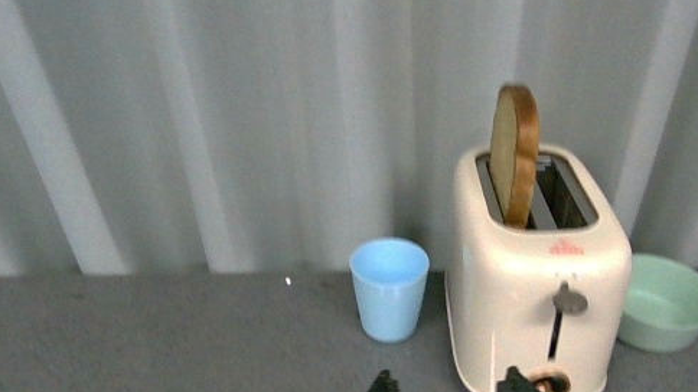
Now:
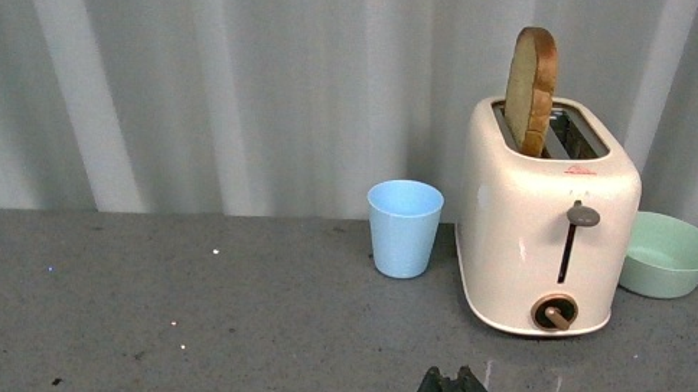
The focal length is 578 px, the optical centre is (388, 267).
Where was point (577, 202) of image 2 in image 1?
[564, 284]
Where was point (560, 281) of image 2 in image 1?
[550, 358]
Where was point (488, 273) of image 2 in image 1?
[476, 347]
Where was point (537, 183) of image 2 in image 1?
[522, 262]
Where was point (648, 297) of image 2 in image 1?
[646, 352]
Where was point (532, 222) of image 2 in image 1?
[519, 301]
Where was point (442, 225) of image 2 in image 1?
[432, 273]
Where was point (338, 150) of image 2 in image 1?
[320, 205]
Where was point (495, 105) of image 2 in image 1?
[479, 160]
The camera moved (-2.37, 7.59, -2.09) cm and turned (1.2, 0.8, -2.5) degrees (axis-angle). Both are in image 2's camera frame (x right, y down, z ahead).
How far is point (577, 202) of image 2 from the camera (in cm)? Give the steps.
In image 1: (564, 284)
Lens distortion: small
Without the rotation = (564, 284) rotated by (-1.2, -0.8, 2.5) degrees = (554, 303)
Shift in y = 303 - 202 = 101 px
Pixels from centre = 303 - 267 = 36 px
Depth = (focal length × move down - pixels from centre × move ahead) / shift = (578 × 7.59 - 36 × (-2.09)) / 101 = (4387.02 - (-75.24)) / 101 = 4462.26 / 101 = 44.2 cm
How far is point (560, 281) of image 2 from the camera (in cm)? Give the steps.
In image 1: (550, 358)
Lens distortion: small
Without the rotation = (550, 358) rotated by (-1.2, -0.8, 2.5) degrees = (538, 377)
Shift in y = 377 - 281 = 96 px
Pixels from centre = 377 - 267 = 110 px
Depth = (focal length × move down - pixels from centre × move ahead) / shift = (578 × 7.59 - 110 × (-2.09)) / 96 = (4387.02 - (-229.9)) / 96 = 4616.92 / 96 = 48.1 cm
